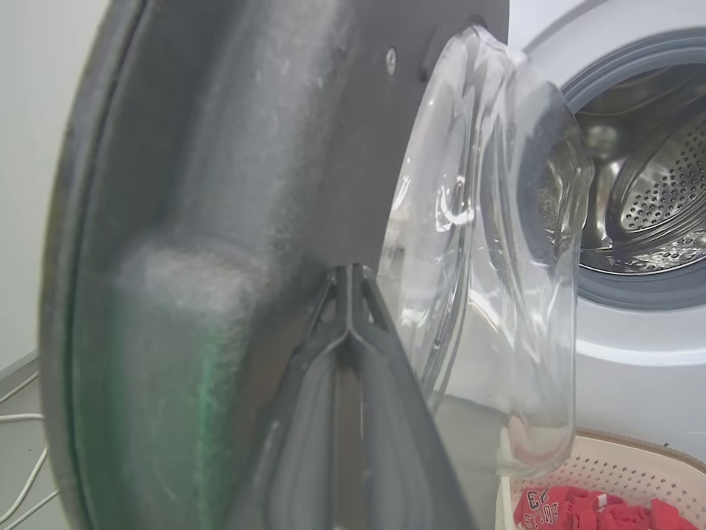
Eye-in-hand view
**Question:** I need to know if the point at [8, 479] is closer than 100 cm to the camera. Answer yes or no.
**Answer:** yes

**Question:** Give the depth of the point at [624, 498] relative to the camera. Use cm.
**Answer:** Looks like 53.2 cm.

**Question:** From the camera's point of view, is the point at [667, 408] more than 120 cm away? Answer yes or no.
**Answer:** no

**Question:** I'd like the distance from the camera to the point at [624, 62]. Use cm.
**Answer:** It's roughly 38.6 cm from the lens.

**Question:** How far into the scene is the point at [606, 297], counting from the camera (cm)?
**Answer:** I'd say 50.9 cm.

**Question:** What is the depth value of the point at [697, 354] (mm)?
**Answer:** About 485 mm.

